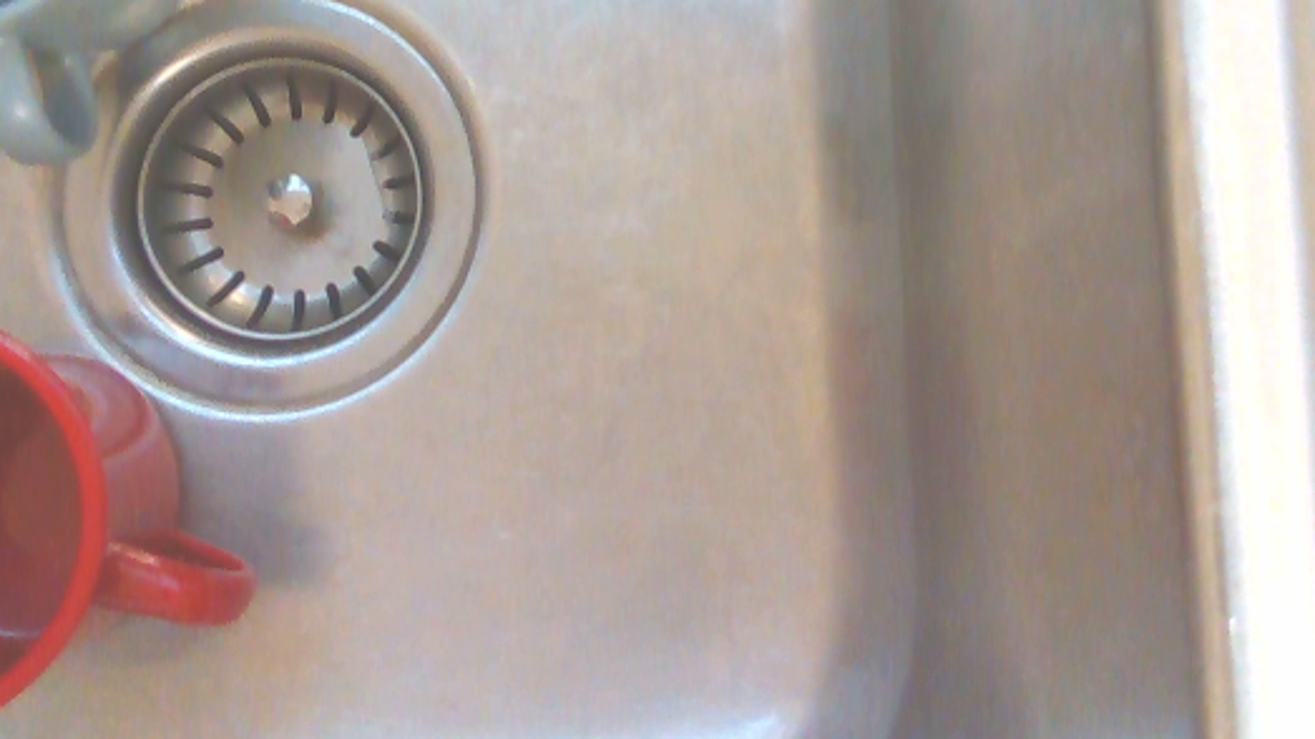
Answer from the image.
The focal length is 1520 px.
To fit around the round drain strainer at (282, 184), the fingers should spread 7.7 centimetres.
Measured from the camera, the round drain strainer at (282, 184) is 41.2 centimetres away.
